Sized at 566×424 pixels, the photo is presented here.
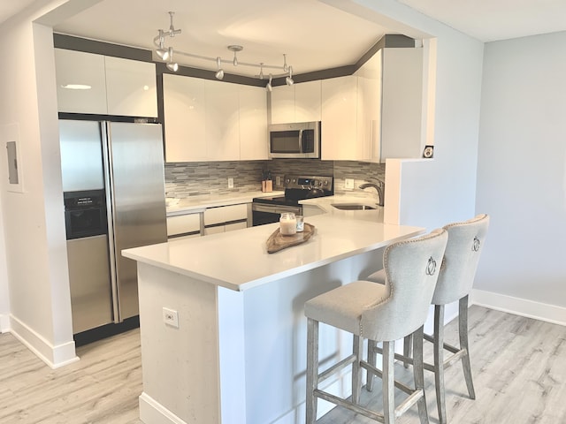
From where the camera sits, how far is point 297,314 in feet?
7.47

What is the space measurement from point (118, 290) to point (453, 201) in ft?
9.02

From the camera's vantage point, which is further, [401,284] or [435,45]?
[435,45]

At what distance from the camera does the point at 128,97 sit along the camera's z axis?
11.6 feet

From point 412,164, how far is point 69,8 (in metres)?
2.26

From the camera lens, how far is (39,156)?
279cm

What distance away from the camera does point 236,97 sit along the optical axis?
15.4 feet

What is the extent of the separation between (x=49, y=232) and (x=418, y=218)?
250 centimetres

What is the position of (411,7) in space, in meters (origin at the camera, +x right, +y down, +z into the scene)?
(0.80, -1.27, 2.68)

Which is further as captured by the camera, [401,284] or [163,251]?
[163,251]

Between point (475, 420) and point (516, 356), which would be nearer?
point (475, 420)

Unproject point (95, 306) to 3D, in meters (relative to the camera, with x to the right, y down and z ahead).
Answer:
(-1.41, 0.72, 3.28)

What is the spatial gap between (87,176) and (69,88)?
2.22ft

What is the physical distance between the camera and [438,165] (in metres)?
3.19

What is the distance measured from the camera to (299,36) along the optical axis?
3.21m

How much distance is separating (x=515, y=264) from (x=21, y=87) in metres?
4.07

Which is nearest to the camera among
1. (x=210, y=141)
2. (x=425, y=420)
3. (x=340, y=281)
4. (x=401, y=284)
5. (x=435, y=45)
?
(x=401, y=284)

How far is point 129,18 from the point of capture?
2.82 meters

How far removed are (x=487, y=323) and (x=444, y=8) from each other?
2.47m

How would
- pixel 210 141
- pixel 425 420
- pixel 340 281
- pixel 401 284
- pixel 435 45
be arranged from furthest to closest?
pixel 210 141 > pixel 435 45 > pixel 340 281 > pixel 425 420 > pixel 401 284

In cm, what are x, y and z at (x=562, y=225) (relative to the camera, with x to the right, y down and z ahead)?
(225, 11, 349)

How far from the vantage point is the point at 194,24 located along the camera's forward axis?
290 centimetres

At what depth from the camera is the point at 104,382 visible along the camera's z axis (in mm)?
2725
